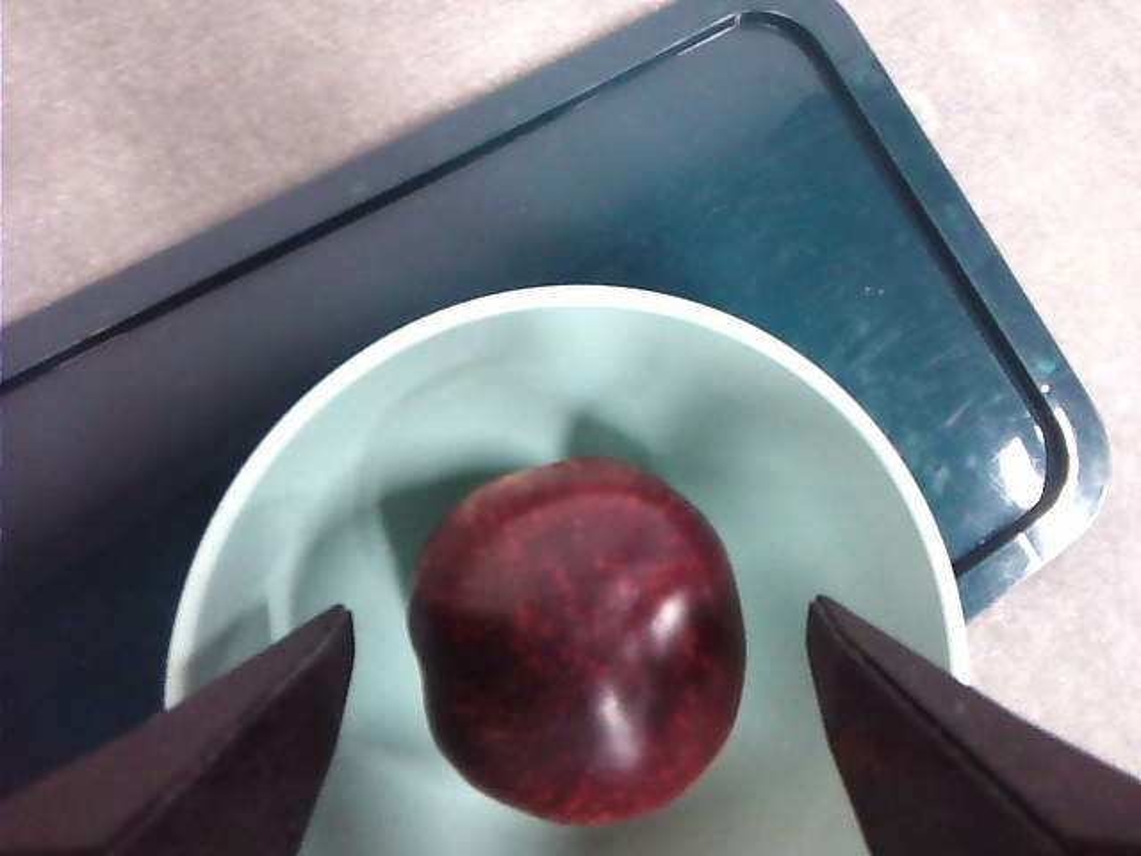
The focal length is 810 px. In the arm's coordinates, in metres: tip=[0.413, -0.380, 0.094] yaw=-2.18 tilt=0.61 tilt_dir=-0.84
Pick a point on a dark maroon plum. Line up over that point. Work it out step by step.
Dark maroon plum: at (580, 637)
Going straight down, the gripper lands at: (590, 623)
Offset right in the picture ~ -0.002 m
Offset up in the picture ~ -0.002 m
Picture right, in the arm's axes = (cos(yaw), sin(yaw)) = (cos(-2.18), sin(-2.18)) = (-0.572, -0.820)
Picture up, in the arm's axes = (-sin(yaw), cos(yaw)) = (0.820, -0.572)
Move = offset right * picture right + offset up * picture up = -0.002 * (-0.572, -0.820) + (-0.002) * (0.820, -0.572) = (0.000, 0.003) m
Goal = tip + move = (0.413, -0.380) + (0.000, 0.003) = (0.413, -0.377) m
Distance to move = sqrt(0.000**2 + 0.003**2) = 0.003 m
Lined up before the move (within 0.02 m)? 0.003 < 0.02, so yes
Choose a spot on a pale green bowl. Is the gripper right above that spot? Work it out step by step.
Pale green bowl: at (838, 466)
Going straight down, the gripper lands at: (590, 623)
Offset right in the picture ~ 0.051 m
Offset up in the picture ~ 0.028 m
Picture right, in the arm's axes = (cos(yaw), sin(yaw)) = (cos(-2.18), sin(-2.18)) = (-0.572, -0.820)
Picture up, in the arm's axes = (-sin(yaw), cos(yaw)) = (0.820, -0.572)
Move = offset right * picture right + offset up * picture up = 0.051 * (-0.572, -0.820) + 0.028 * (0.820, -0.572) = (-0.006, -0.058) m
Goal = tip + move = (0.413, -0.380) + (-0.006, -0.058) = (0.407, -0.438) m
Distance to move = sqrt((-0.006)**2 + (-0.058)**2) = 0.058 m
Lined up (within 0.02 m)? 0.058 >= 0.02, so no
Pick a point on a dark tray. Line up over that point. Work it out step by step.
Dark tray: at (714, 214)
Going straight down, the gripper lands at: (590, 623)
Offset right in the picture ~ 0.040 m
Offset up in the picture ~ 0.098 m
Picture right, in the arm's axes = (cos(yaw), sin(yaw)) = (cos(-2.18), sin(-2.18)) = (-0.572, -0.820)
Picture up, in the arm's axes = (-sin(yaw), cos(yaw)) = (0.820, -0.572)
Move = offset right * picture right + offset up * picture up = 0.040 * (-0.572, -0.820) + 0.098 * (0.820, -0.572) = (0.057, -0.089) m
Goal = tip + move = (0.413, -0.380) + (0.057, -0.089) = (0.470, -0.469) m
Distance to move = sqrt(0.057**2 + (-0.089)**2) = 0.106 m
Lined up before the move (within 0.02 m)? 0.106 >= 0.02, so no
